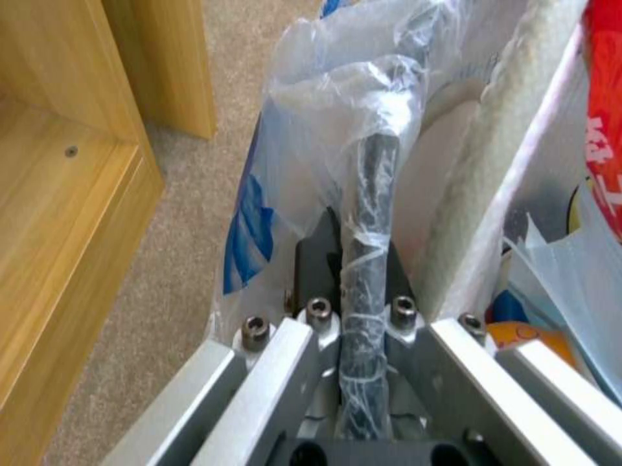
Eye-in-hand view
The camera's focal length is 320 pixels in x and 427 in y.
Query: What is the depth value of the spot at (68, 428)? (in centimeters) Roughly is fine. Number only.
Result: 36
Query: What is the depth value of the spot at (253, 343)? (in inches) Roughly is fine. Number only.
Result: 4
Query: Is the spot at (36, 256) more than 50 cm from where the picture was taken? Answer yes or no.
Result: no
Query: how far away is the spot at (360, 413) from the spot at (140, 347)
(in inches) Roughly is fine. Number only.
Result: 15
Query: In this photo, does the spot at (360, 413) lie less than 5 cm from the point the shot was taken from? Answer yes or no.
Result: no
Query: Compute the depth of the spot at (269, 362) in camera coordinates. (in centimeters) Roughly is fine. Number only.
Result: 8
